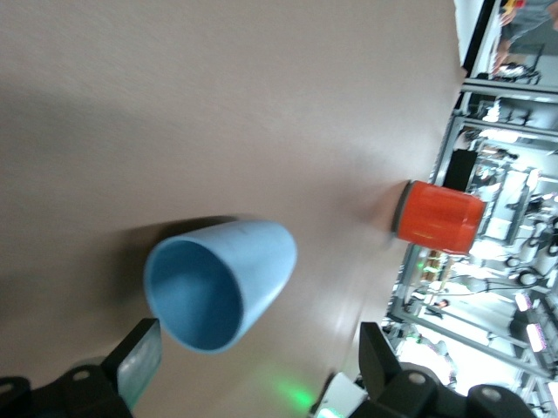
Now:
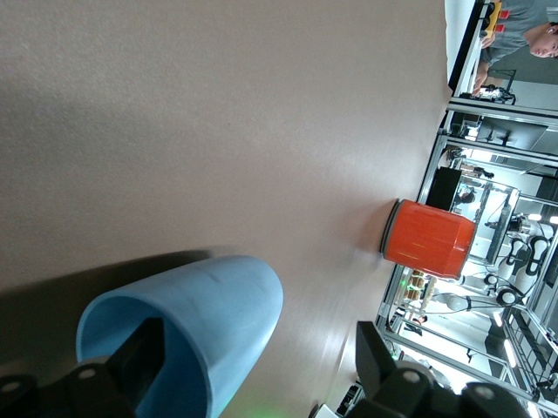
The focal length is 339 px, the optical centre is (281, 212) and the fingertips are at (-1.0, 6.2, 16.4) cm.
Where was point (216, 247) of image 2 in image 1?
[242, 214]
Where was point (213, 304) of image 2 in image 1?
[243, 249]
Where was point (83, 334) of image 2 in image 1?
[151, 271]
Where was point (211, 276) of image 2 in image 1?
[241, 230]
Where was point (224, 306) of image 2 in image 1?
[251, 251]
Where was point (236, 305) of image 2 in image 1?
[261, 250]
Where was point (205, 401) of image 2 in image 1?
[238, 313]
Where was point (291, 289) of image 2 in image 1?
[305, 258]
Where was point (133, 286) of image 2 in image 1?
[187, 234]
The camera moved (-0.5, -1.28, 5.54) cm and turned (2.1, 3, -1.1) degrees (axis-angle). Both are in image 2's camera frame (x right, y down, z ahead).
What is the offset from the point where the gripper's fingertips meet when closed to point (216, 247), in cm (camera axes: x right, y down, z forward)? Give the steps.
Match in image 1: (242, 214)
Lens distortion: small
Corrected for the turn = (242, 214) rotated by (-2.1, -3, 1.1) degrees = (224, 226)
Disparity in y = 226 - 247 = -21 px
Pixels from centre = 226 - 212 = 14 px
Depth = (focal length × move down - pixels from centre × move ahead) / disparity = (339 × (-1.28) - 14 × 5.54) / (-21) = (-433.92 - 77.56) / (-21) = -511.48 / (-21) = 24.4 cm
Right of the camera = (x - centre x) × depth / focal length = (216 - 281) × 24.4 / 339 = -4.7 cm
Down from the camera = (y - centre y) × depth / focal length = (247 - 212) × 24.4 / 339 = 2.5 cm
Offset = (right, down, depth) - fingertips = (-4.7, 2.5, 24.4) - (-1.0, 6.2, 16.4) = (-3.7, -3.7, 8.0) cm
Between the fingers? no
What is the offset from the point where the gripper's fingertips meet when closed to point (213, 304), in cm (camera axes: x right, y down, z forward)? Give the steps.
Match in image 1: (243, 249)
Lens distortion: small
Corrected for the turn = (243, 249) rotated by (-2.1, -3, 1.1) degrees = (224, 261)
Disparity in y = 261 - 304 = -43 px
Pixels from centre = 261 - 212 = 49 px
Depth = (focal length × move down - pixels from centre × move ahead) / disparity = (339 × (-1.28) - 49 × 5.54) / (-43) = (-433.92 - 271.46) / (-43) = -705.38 / (-43) = 16.4 cm
Right of the camera = (x - centre x) × depth / focal length = (213 - 281) × 16.4 / 339 = -3.3 cm
Down from the camera = (y - centre y) × depth / focal length = (304 - 212) × 16.4 / 339 = 4.5 cm
Offset = (right, down, depth) - fingertips = (-3.3, 4.5, 16.4) - (-1.0, 6.2, 16.4) = (-2.3, -1.7, 0.0) cm
Between the fingers? no
